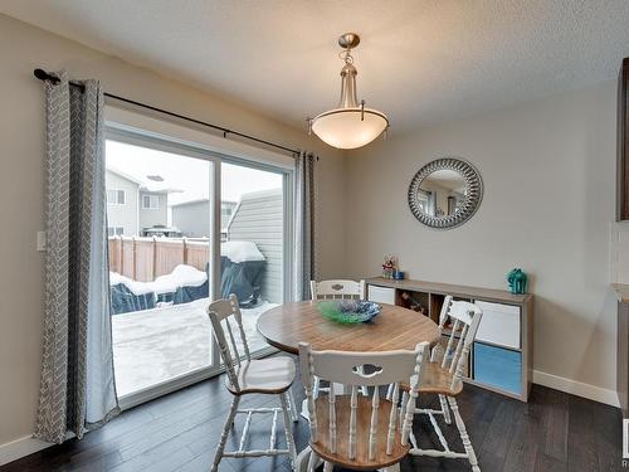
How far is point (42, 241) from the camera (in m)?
1.829
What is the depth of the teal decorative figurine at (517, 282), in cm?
267.4
